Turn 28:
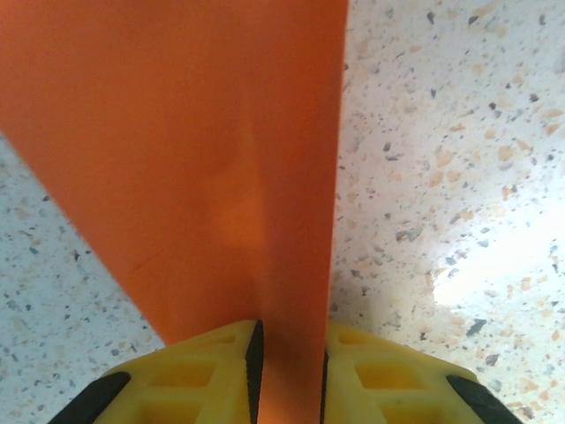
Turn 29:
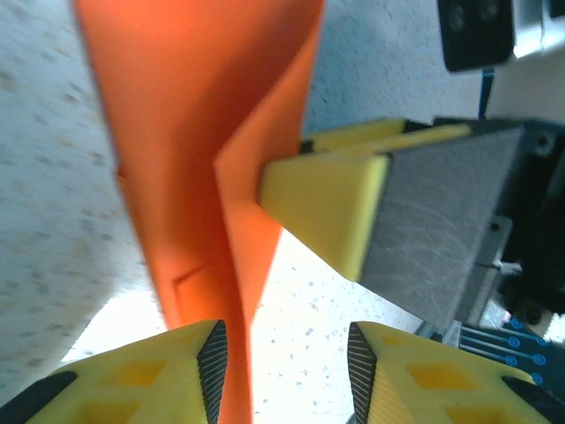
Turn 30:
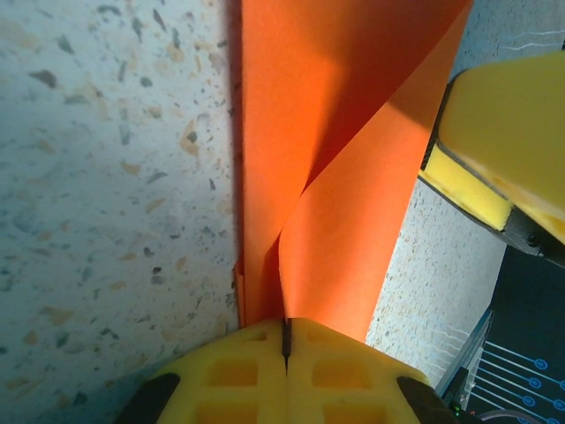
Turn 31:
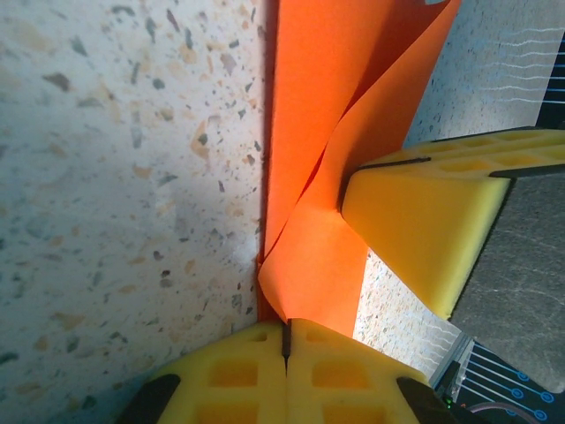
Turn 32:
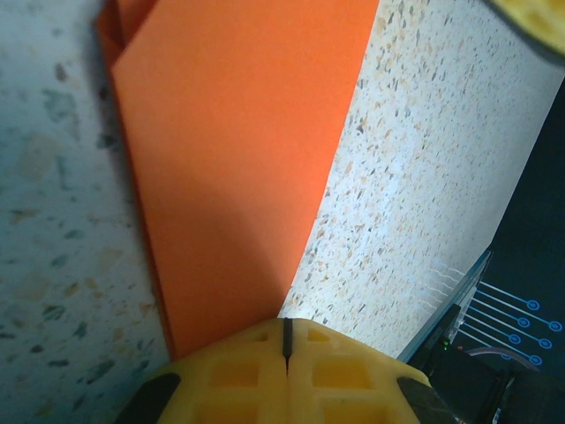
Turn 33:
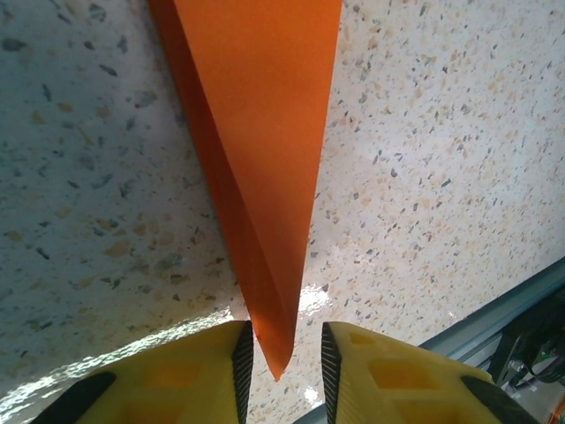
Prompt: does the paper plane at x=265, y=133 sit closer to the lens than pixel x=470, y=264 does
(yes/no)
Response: Yes

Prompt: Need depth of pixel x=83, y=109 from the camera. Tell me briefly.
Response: Depth: 0.062 metres.

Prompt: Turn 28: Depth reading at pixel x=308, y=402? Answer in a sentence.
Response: Pixel x=308, y=402 sits about 0.087 metres away.

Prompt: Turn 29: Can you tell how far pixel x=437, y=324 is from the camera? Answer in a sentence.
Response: The depth is 0.102 metres.

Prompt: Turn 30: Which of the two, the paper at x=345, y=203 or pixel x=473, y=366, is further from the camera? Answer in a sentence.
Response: The more distant is pixel x=473, y=366.

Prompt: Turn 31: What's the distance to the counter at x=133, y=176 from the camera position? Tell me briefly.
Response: 0.052 metres, roughly.

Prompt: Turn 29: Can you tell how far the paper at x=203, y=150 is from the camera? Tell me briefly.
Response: Close to 0.115 metres.

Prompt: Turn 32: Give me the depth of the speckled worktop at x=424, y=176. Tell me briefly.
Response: Estimated at 0.149 metres.

